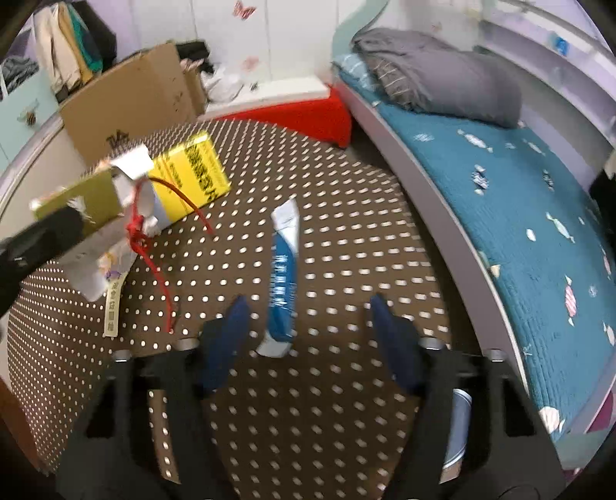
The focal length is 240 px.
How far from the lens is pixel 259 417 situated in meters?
0.102

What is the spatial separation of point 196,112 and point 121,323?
1152 millimetres

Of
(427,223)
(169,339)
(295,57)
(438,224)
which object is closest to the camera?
(169,339)

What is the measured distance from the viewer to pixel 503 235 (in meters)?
0.486

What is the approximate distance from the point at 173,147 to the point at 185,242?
0.171 m

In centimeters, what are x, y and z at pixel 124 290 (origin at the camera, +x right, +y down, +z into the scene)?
(-15.1, 4.4, 14.7)

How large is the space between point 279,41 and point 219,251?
4.624 feet

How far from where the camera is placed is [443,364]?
0.207ft

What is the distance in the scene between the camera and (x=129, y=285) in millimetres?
150

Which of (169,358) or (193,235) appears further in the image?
(193,235)

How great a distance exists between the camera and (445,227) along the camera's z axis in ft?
2.005

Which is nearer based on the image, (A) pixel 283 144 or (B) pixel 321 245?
(B) pixel 321 245

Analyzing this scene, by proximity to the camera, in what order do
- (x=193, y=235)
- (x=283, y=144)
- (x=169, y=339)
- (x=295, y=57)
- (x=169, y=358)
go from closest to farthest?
(x=169, y=358) < (x=169, y=339) < (x=193, y=235) < (x=283, y=144) < (x=295, y=57)

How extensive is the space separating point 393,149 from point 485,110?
0.605m

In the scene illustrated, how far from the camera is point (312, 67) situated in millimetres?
1182

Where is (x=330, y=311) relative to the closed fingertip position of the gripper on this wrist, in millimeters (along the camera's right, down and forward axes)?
(11, 9, 9)

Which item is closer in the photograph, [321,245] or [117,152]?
[321,245]

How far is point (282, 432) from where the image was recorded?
0.097 meters

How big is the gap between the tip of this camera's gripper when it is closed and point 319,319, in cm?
1.5

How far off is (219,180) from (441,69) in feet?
3.514

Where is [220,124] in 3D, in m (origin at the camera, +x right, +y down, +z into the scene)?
(-0.120, -0.152, 0.279)

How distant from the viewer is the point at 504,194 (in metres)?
0.577

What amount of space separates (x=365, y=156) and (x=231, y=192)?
1275mm

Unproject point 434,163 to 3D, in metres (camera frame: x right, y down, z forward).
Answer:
(0.394, -0.232, 0.652)

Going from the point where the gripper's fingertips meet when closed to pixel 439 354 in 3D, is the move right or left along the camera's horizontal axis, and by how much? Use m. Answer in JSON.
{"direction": "right", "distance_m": 0.045}

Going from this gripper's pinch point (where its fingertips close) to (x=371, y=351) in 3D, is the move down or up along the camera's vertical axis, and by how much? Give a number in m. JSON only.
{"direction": "down", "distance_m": 0.030}

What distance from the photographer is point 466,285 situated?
53.6 centimetres
